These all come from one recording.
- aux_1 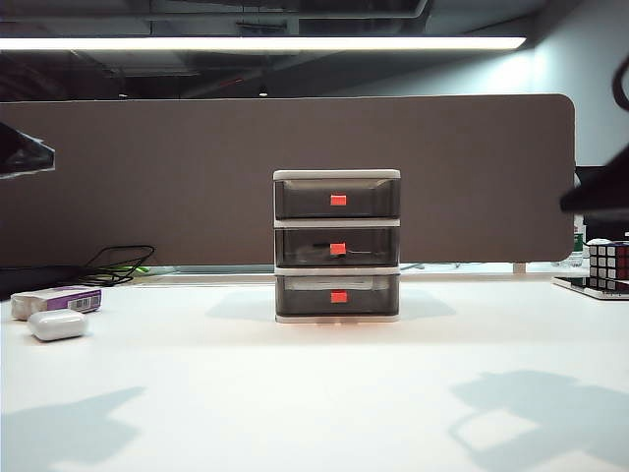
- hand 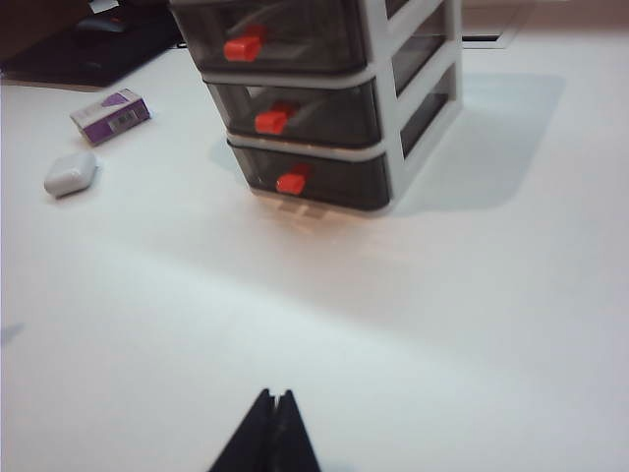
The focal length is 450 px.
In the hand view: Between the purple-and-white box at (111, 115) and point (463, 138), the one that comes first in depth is point (463, 138).
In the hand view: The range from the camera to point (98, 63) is 67.8 centimeters.
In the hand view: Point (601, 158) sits 30.5 centimeters from the camera.
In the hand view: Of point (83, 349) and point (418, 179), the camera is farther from point (418, 179).
